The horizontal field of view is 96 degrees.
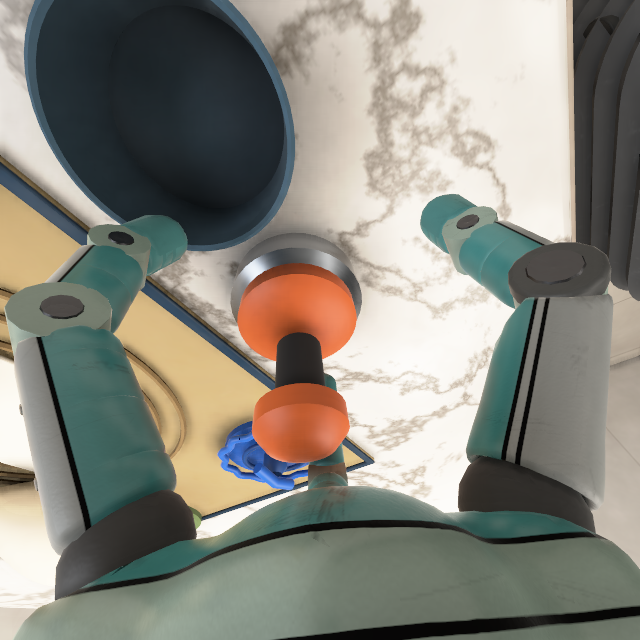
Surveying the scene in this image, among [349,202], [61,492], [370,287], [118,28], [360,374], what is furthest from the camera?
[360,374]

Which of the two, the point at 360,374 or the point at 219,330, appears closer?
the point at 219,330

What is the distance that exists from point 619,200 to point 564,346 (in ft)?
1.744

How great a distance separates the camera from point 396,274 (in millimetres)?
213

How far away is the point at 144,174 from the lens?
0.151m

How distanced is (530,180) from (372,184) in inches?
3.87

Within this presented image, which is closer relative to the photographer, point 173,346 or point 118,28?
point 118,28

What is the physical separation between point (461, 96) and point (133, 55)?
0.504 ft

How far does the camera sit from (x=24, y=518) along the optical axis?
0.304 meters

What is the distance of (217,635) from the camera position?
0.075 feet

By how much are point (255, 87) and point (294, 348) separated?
125 millimetres

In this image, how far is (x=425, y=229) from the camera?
0.112 m

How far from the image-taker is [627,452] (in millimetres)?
1351

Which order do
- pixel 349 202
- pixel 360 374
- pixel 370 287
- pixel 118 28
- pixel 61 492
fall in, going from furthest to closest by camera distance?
1. pixel 360 374
2. pixel 370 287
3. pixel 349 202
4. pixel 118 28
5. pixel 61 492

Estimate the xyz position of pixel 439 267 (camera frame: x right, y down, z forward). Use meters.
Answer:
(0.088, -0.039, 0.212)

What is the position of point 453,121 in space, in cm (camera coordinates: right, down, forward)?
(7.1, -10.6, 15.3)

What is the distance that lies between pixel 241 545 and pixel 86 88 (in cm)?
17.0

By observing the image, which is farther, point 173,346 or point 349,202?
point 173,346

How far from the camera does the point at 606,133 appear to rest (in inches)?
14.58

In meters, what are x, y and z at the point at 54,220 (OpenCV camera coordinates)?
(-0.150, -0.056, 0.162)

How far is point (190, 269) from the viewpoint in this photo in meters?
0.197

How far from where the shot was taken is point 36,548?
0.989ft

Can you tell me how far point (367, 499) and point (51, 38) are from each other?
0.155 metres
